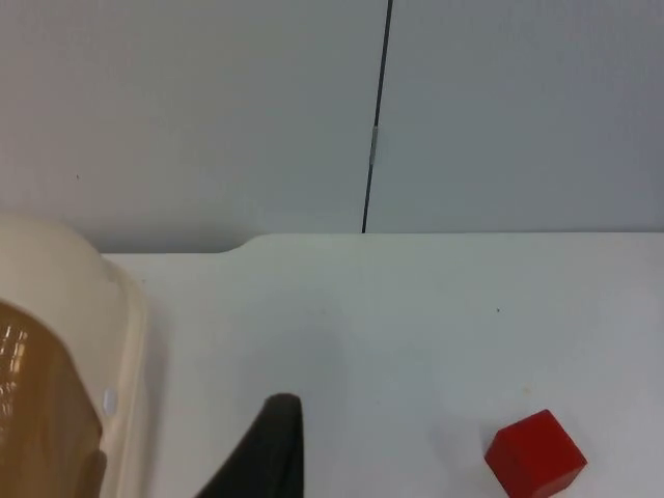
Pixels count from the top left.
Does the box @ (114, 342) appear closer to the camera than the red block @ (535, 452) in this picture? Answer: yes
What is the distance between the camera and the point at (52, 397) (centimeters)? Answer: 33.4
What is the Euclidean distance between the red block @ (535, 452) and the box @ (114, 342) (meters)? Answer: 0.312
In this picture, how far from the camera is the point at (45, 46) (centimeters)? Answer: 51.2
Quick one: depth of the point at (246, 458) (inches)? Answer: 3.5
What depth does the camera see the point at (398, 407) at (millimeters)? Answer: 553
